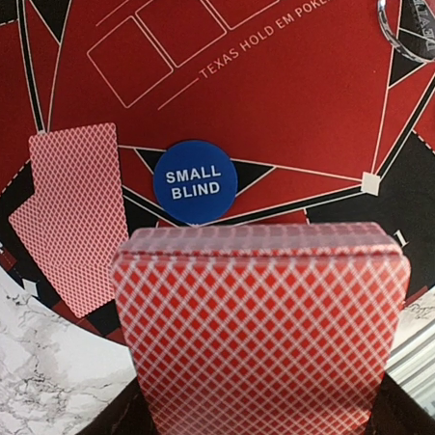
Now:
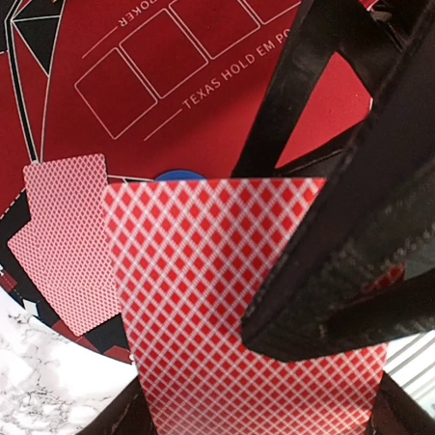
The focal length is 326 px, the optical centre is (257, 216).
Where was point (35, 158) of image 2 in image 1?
[41, 128]
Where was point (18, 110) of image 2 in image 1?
[26, 79]
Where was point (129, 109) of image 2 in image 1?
[143, 77]
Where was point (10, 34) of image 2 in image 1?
[21, 3]
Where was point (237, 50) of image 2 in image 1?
[256, 22]
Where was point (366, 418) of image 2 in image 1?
moved
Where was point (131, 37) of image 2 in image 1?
[148, 5]
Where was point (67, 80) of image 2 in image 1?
[80, 48]
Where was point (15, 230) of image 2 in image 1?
[18, 204]
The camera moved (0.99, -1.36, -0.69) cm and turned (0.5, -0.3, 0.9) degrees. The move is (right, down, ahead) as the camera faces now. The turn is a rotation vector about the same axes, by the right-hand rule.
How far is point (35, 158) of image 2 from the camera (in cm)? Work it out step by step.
Same point in image 1: (41, 128)
Lens distortion: too large to triangulate
Estimated depth ≈ 17.7 cm
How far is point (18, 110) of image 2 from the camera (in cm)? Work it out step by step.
Same point in image 1: (26, 79)
Lens distortion: too large to triangulate
Estimated depth ≈ 16.7 cm
